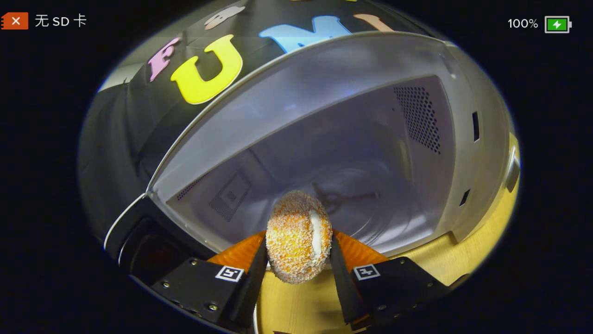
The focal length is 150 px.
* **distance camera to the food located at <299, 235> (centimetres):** 10.4
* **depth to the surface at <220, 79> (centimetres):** 35.7
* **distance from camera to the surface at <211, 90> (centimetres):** 37.3
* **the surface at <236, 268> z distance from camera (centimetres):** 6.6
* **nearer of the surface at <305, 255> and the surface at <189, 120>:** surface at <305, 255>
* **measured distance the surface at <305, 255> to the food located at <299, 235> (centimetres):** 2.0
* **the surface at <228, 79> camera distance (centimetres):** 36.0
